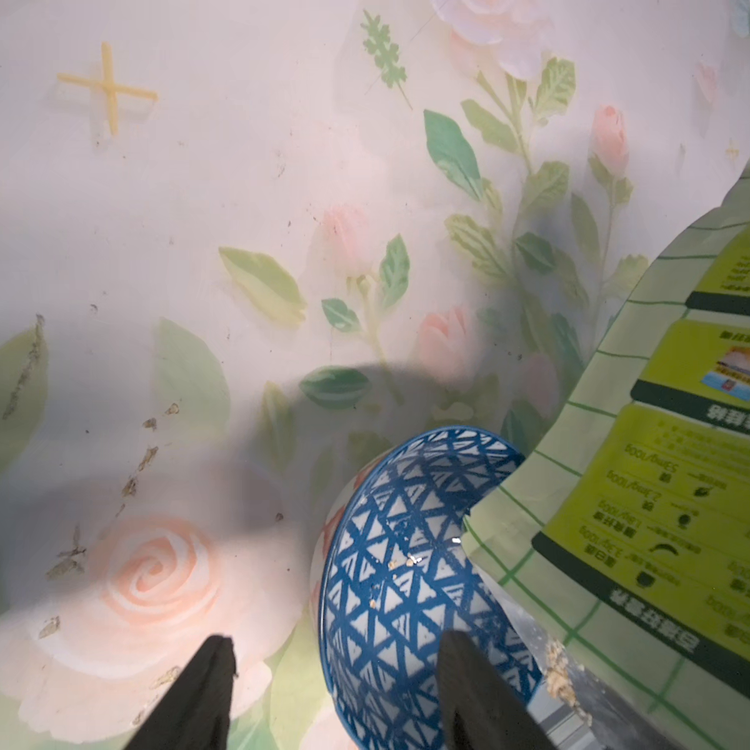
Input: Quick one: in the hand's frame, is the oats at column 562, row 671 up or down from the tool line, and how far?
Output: 5.0 centimetres down
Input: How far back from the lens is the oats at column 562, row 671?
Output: 13.9 centimetres
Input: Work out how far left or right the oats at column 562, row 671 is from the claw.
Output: 7.5 centimetres right
